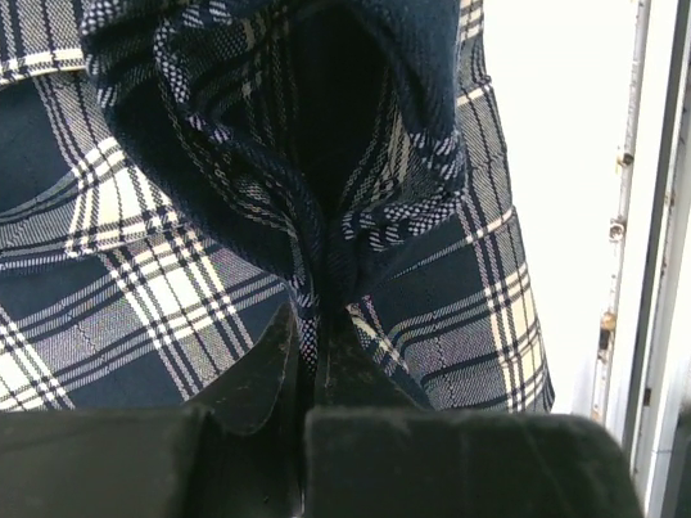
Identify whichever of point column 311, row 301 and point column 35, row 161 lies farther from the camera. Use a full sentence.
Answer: Between point column 311, row 301 and point column 35, row 161, the one lying at greater depth is point column 35, row 161.
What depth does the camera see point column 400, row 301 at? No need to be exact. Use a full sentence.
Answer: Point column 400, row 301 lies at roughly 169 millimetres from the camera.
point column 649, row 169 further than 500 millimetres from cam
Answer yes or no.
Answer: No
